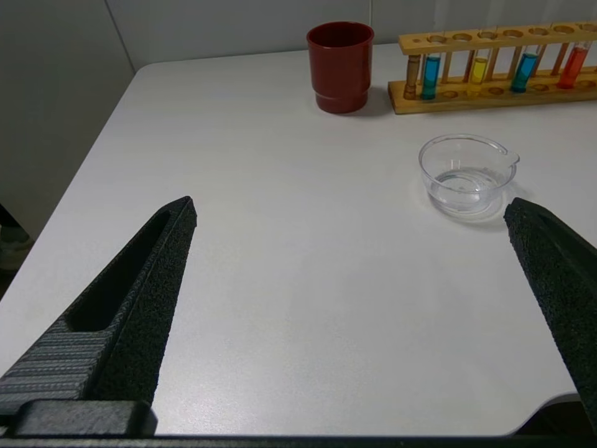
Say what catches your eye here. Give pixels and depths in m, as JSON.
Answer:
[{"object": "darker teal tube", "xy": [523, 71], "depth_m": 0.465}, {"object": "yellow tube", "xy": [479, 70], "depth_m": 0.484}, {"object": "blue tube", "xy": [430, 77], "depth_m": 0.475}]

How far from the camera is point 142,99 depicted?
58.4cm

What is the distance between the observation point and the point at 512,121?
45.9cm

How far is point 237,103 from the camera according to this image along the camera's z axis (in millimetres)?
549

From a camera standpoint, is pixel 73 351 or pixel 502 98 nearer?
pixel 73 351

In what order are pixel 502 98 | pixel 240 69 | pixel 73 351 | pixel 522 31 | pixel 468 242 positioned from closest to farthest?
pixel 73 351 < pixel 468 242 < pixel 522 31 < pixel 502 98 < pixel 240 69

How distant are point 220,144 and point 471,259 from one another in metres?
0.313

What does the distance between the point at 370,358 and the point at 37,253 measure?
0.334m

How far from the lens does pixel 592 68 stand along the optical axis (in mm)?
498

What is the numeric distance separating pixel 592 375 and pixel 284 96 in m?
0.516

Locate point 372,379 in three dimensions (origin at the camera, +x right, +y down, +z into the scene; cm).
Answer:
(5.2, 10.8, 27.8)

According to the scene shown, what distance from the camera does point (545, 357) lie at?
273 mm

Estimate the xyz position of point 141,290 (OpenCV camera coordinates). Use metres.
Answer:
(-0.033, 0.014, 0.087)

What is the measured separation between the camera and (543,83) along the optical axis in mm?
490

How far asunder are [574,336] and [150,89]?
0.629 meters

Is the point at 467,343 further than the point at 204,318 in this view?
No

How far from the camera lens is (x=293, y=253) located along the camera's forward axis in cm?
36.4

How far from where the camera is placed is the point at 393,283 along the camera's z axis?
32.9 centimetres
